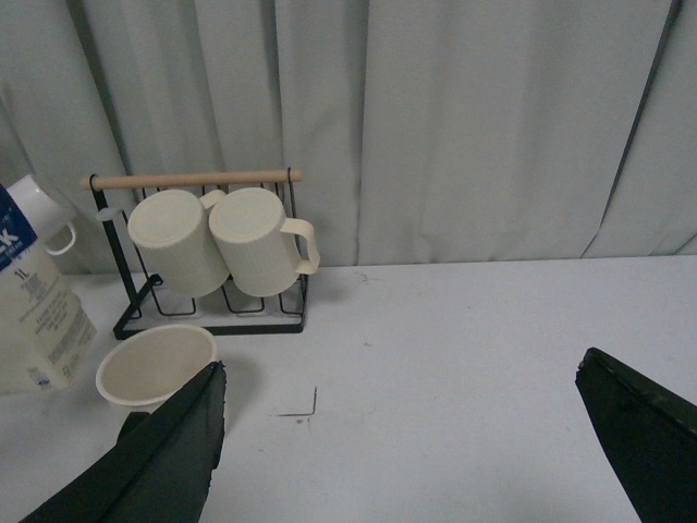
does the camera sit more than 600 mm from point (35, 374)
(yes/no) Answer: No.
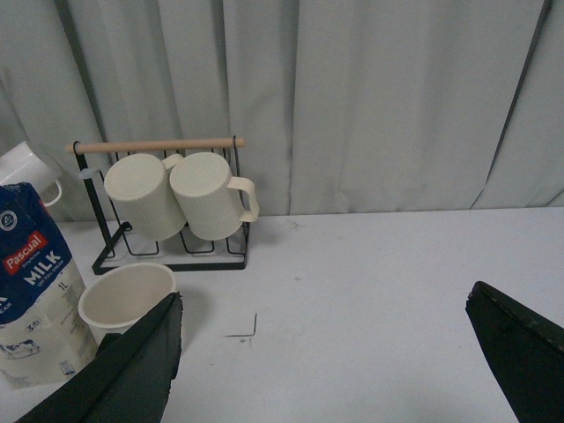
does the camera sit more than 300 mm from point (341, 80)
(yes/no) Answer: Yes.
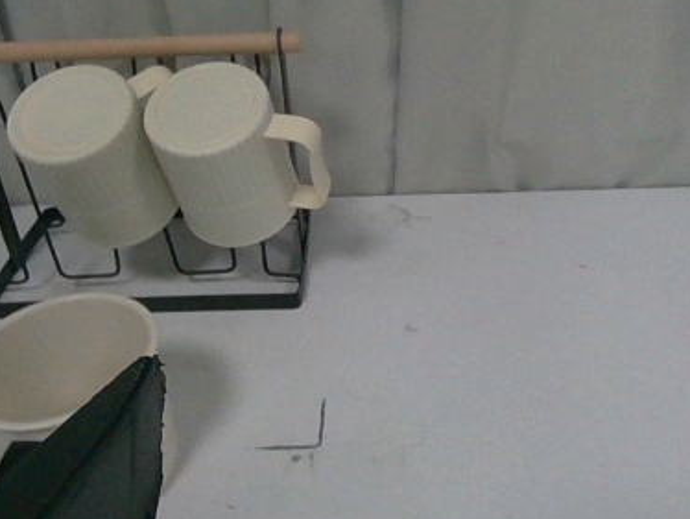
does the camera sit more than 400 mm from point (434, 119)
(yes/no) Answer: Yes.
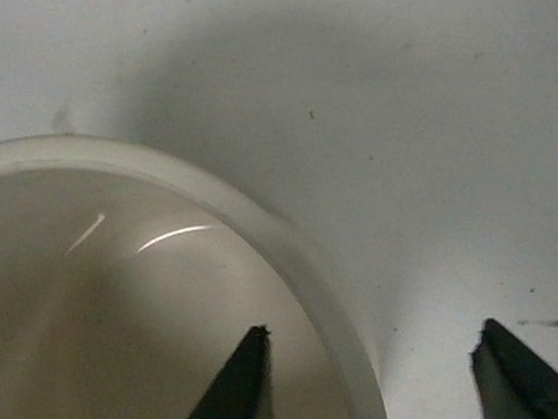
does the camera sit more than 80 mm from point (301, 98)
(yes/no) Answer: Yes.
